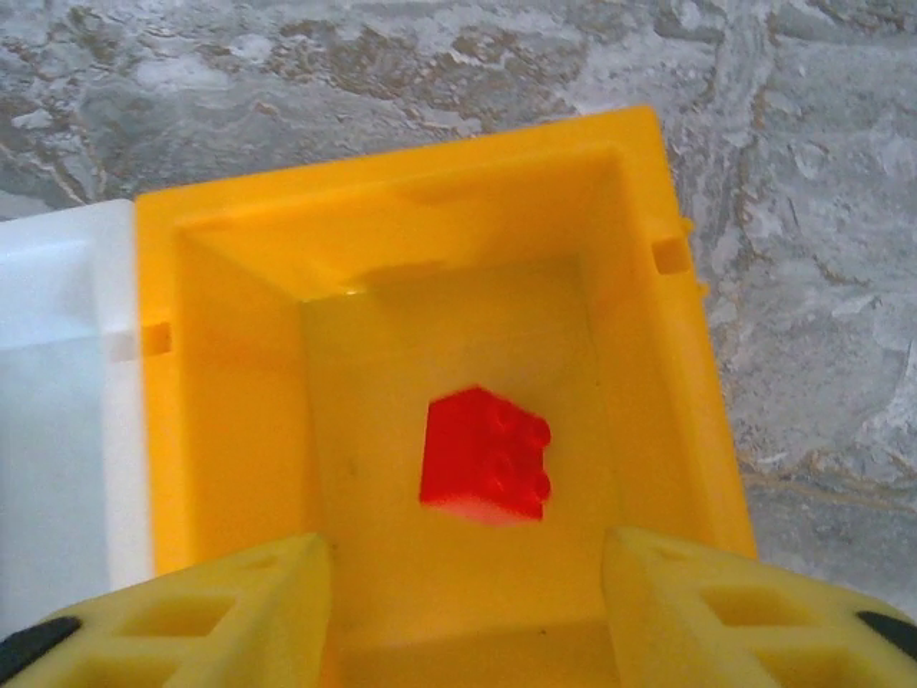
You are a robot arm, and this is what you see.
Question: Please estimate the fingertips' distance from the adjoining white bin near 75,505. Use millimetres. No need to be exact.
Answer: 175 millimeters.

Question: Relative to where the hand is now, is the orange-yellow bin near 320,300 left or right?
Answer: Left.

Question: In the gripper frame, how far must I translate up or down so I'm aligned with the orange-yellow bin near 320,300 in millimetres? No need to be exact.
Answer: 2 millimeters up.

